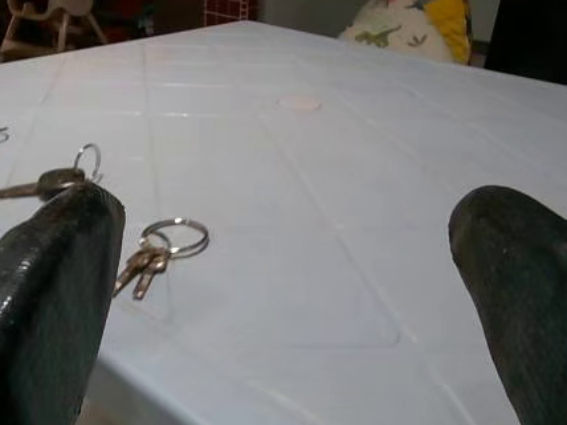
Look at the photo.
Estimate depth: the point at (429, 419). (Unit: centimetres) In this image, the depth of the point at (429, 419) is roughly 22.5 centimetres.
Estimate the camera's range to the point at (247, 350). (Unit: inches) The camera sees the point at (247, 350) at a depth of 9.8 inches.
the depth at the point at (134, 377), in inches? The depth of the point at (134, 377) is 9.1 inches.
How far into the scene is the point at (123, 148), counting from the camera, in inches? Relative to the camera, the point at (123, 148) sits at a depth of 17.7 inches.
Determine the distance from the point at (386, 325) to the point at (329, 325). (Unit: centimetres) As the crow flies, the point at (386, 325) to the point at (329, 325) is 2.9 centimetres.
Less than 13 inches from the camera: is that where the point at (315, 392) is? Yes
